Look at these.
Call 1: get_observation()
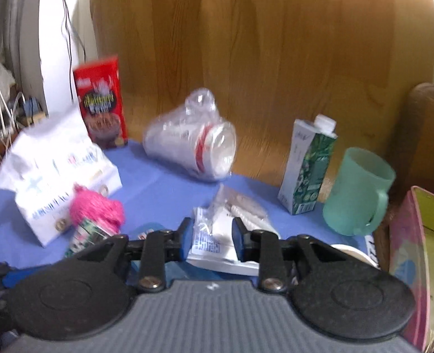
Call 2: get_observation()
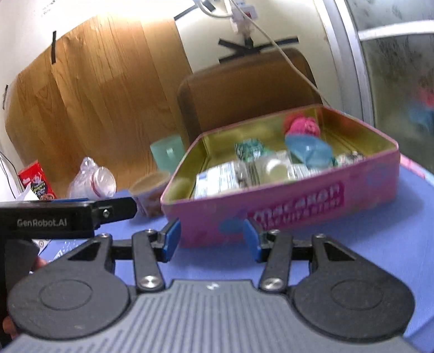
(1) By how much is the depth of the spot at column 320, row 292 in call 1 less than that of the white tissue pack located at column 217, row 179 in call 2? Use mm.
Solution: 273 millimeters
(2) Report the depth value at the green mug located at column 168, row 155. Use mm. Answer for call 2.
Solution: about 424 millimeters
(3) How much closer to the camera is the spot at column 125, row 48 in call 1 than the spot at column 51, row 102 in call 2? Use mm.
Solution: 78 millimeters
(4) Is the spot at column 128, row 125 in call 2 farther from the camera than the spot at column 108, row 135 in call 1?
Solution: yep
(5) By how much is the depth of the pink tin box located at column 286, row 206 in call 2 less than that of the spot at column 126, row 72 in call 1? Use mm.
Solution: 235 millimeters
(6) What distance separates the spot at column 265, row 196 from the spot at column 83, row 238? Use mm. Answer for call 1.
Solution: about 238 millimeters
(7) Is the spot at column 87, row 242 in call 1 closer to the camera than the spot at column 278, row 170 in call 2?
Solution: yep
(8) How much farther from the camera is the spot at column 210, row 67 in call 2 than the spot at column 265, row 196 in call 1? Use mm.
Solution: 154 millimeters
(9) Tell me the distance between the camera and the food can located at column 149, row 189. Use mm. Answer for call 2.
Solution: about 317 millimeters
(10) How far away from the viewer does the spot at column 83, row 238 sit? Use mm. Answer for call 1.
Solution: about 160 millimeters
